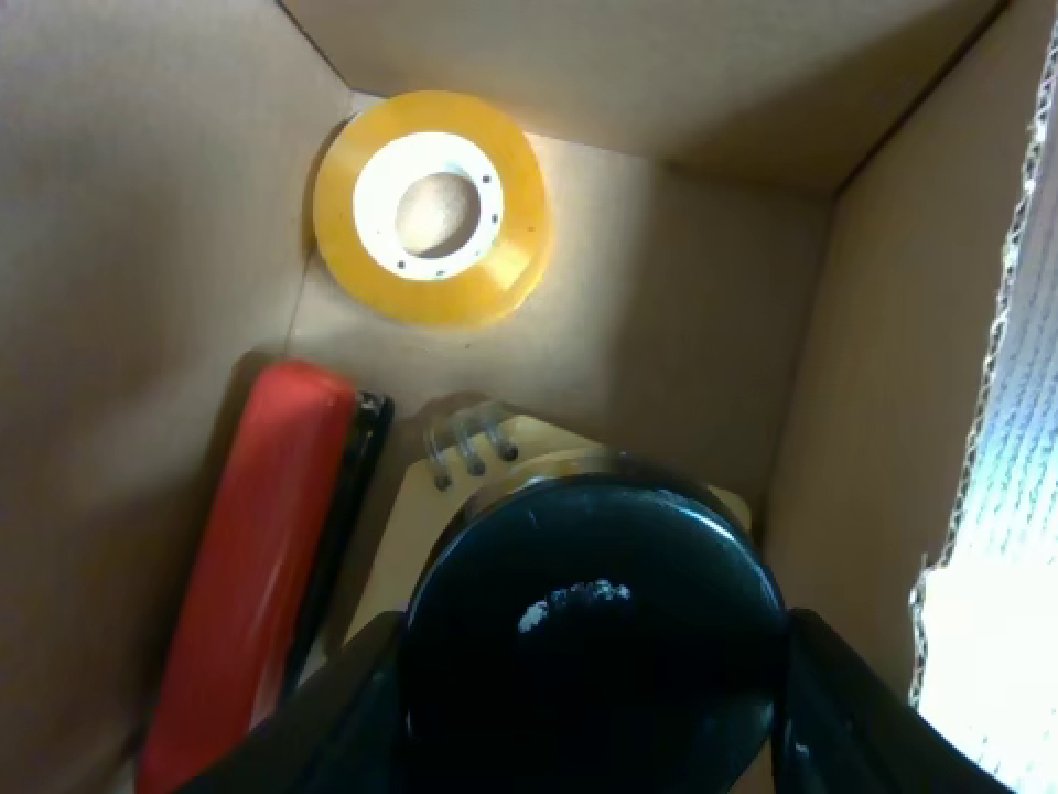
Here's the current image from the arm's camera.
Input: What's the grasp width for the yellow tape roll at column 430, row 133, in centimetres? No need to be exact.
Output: 5 centimetres.
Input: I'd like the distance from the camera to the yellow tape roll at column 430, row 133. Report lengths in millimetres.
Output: 164 millimetres.
